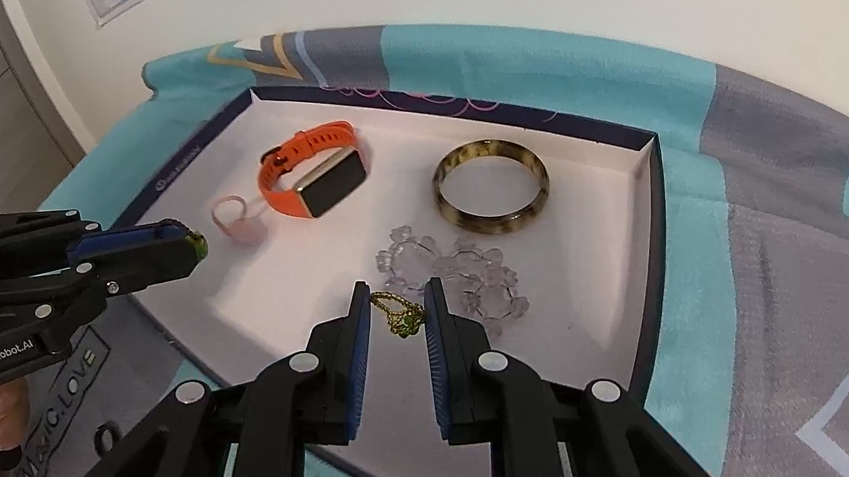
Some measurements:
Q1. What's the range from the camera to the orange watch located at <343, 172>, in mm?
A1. Depth: 201mm.

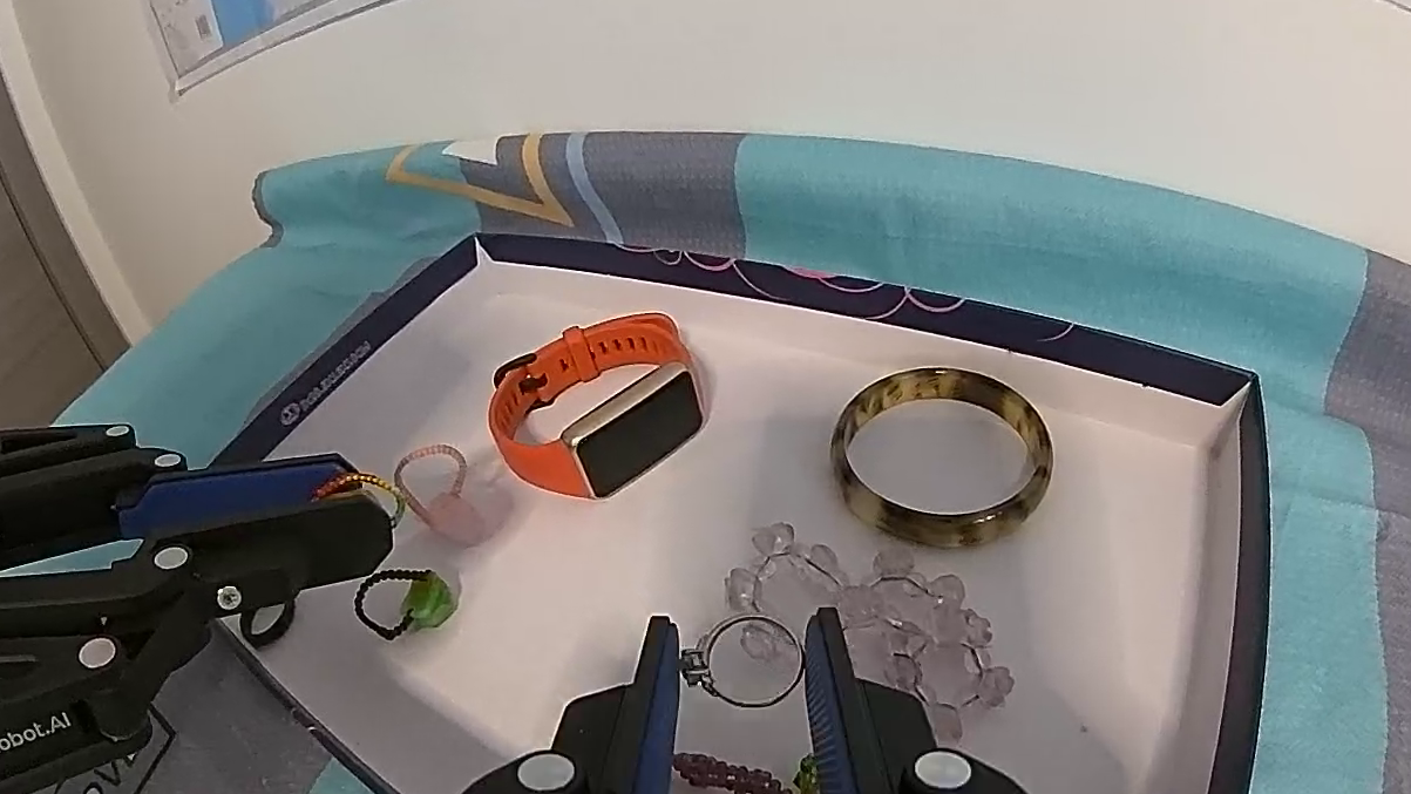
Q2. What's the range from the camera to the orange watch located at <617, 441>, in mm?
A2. Depth: 197mm.

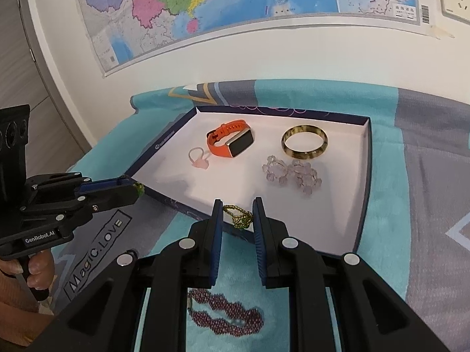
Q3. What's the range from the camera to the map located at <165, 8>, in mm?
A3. Depth: 335mm.

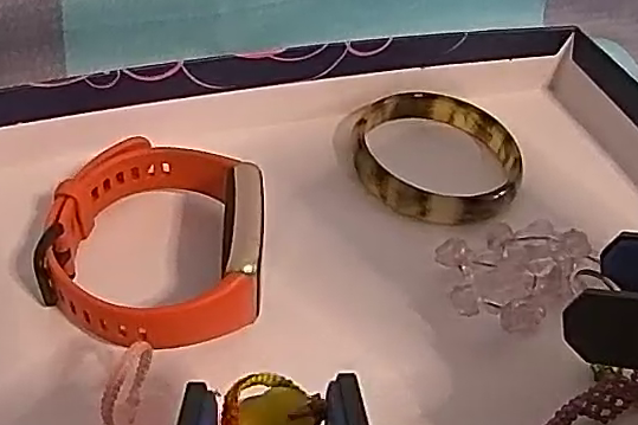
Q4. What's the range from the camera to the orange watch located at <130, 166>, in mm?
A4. Depth: 218mm.

